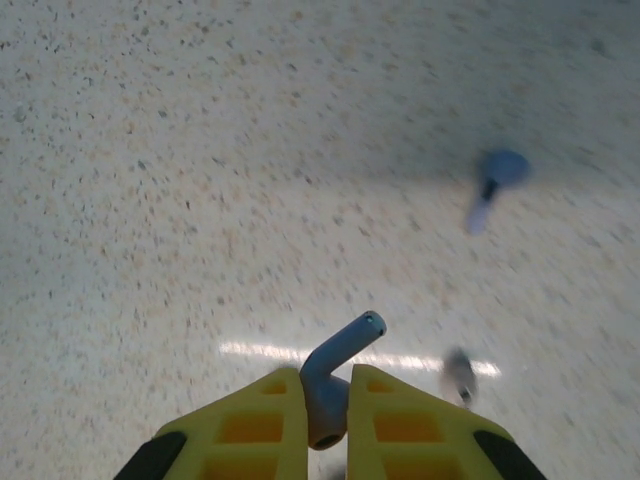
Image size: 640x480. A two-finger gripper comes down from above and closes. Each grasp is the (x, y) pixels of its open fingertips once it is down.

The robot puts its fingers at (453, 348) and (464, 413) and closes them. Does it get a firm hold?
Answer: Yes

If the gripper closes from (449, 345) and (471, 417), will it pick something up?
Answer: Yes

